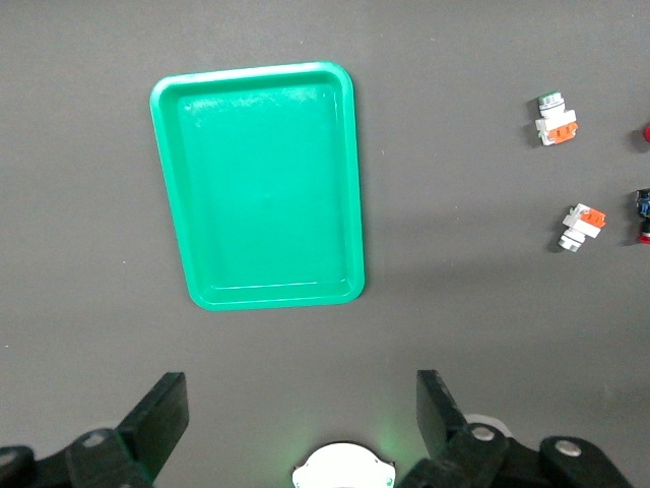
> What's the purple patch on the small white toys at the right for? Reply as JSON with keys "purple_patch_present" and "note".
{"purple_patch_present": false, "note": "The patches on the white toys are orange, not purple; their purpose isn't clear from the photo."}
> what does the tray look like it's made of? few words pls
Smooth, shiny plastic
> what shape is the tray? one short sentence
It's a rectangle with rounded corners and a raised rim.
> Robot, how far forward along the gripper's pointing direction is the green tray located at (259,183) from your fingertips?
16.1 inches.
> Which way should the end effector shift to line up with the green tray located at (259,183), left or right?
Left.
